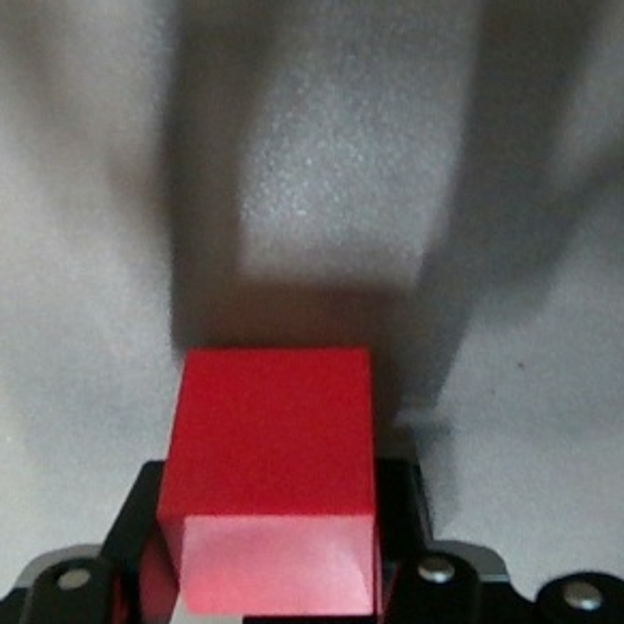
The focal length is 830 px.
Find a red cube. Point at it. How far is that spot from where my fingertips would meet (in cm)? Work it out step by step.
Where the fingertips would meet: at (276, 502), depth ≈ 16.4 cm
Red cube: at (273, 466), depth ≈ 13.5 cm
Ahead = object depth - fingertip depth = 13.5 - 16.4 = -2.9 cm
Right of the fingertips ≈ 0.1 cm
Down from the fingertips ≈ -1.6 cm
Total distance = sqrt(ahead^2 + right^2 + down^2) = sqrt((-2.9)^2 + 0.1^2 + (-1.6)^2) = 3.3 cm
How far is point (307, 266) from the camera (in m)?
0.150
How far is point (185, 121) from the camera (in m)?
0.131
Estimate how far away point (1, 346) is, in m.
0.171
